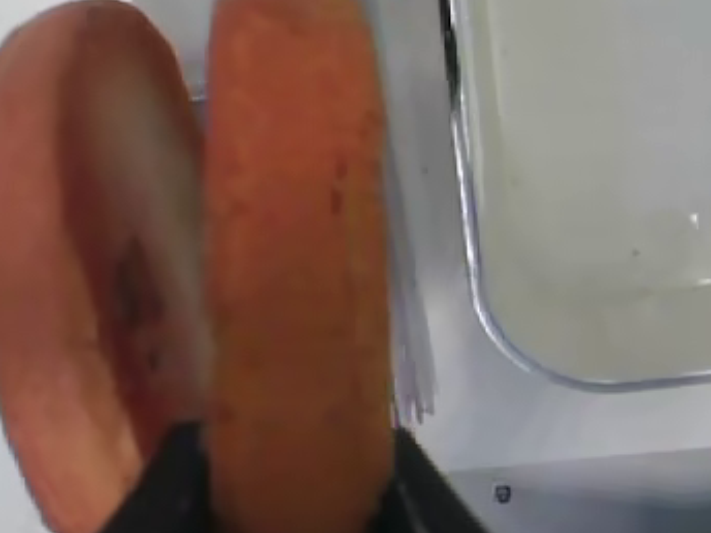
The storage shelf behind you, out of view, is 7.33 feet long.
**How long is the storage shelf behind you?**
The storage shelf is 7.33 feet long.

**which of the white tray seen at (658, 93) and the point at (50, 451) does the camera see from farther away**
white tray seen at (658, 93)

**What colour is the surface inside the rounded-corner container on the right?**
It is a pale, greyish off-white.

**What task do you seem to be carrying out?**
I seem to be handling a long orange object near a pale container.

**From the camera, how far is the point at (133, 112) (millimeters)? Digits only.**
165

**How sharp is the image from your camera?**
Blurry and low-detail

